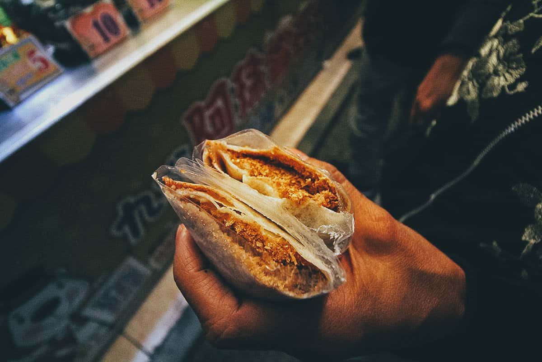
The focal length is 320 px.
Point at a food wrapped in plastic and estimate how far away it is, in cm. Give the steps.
Location: (262, 216)
Endpoints: (180, 159), (343, 271)
Span in the image = √((343 - 180)² + (271 - 159)²) = 198 px
True span ≈ 10.5 cm
Depth = focal length × true span / span in the image = 320 × 10.5 / 198 = 17.0 cm
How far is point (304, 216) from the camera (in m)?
0.173
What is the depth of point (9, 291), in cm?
25.7
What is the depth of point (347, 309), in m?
0.176
